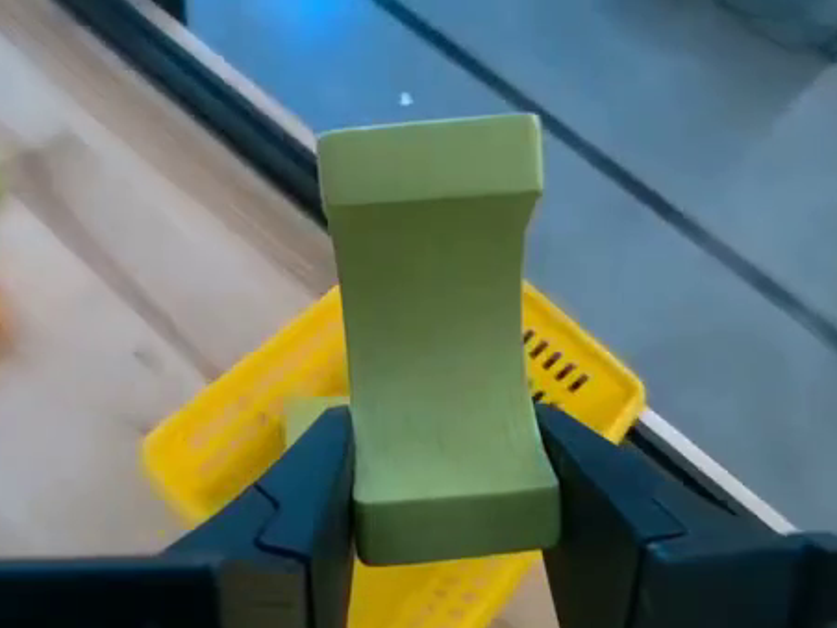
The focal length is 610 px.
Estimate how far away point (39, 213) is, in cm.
28.1
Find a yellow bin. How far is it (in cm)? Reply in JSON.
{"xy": [423, 610], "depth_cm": 20.3}
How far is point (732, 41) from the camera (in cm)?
229.1
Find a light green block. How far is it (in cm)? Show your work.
Pixel: (432, 184)
Opposite edges: (427, 122), (463, 556)
Apparent size = sqrt((463 - 427)**2 + (556 - 122)**2) = 435 px
Physical size ~ 5.9 cm
Distance from the camera = focal length * physical size / apparent size = 610 * 5.9 / 435 = 8.3 cm
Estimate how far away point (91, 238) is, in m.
0.281
